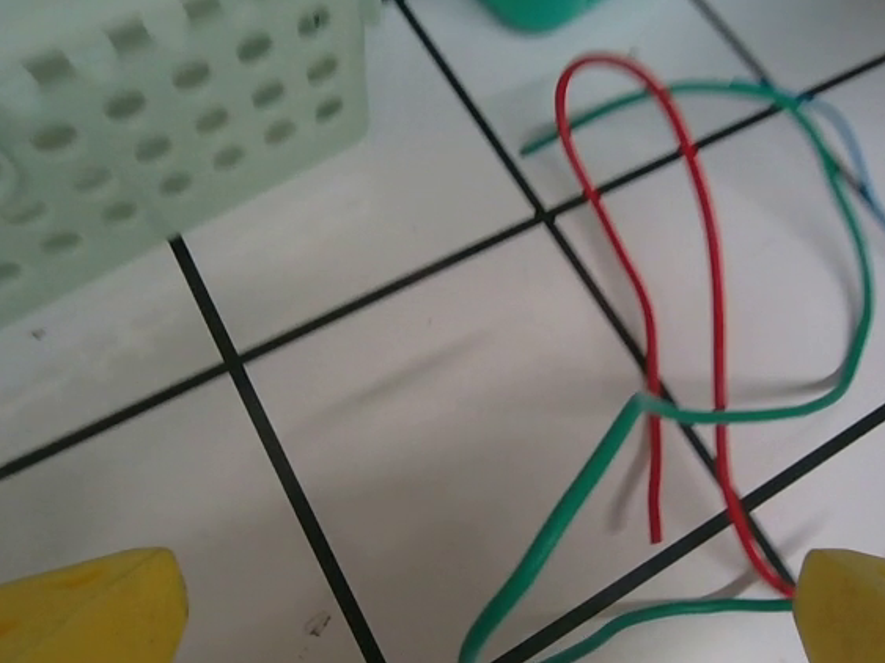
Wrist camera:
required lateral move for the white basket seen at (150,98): left
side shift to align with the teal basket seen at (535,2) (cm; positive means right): 1.5
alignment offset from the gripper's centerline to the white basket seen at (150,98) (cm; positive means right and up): (-7.0, 6.3)
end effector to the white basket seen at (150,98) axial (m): 0.068
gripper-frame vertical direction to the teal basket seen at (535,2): up
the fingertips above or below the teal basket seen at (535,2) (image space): below
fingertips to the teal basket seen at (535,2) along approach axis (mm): 153
